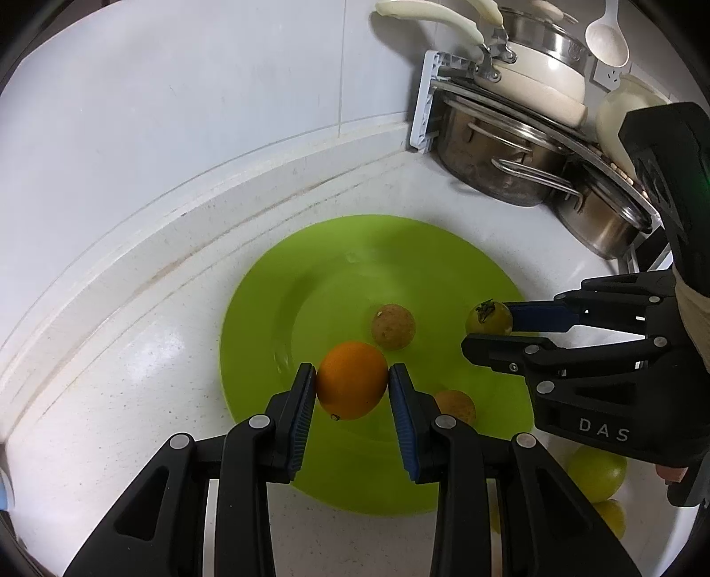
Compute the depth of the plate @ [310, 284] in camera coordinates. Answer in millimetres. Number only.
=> 199
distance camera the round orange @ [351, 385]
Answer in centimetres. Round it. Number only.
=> 11
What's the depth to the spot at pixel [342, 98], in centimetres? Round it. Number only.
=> 25
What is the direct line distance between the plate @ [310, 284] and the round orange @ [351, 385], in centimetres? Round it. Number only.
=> 11
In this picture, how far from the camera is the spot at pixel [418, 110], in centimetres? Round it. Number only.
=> 30
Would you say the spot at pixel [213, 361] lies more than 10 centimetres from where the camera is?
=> yep
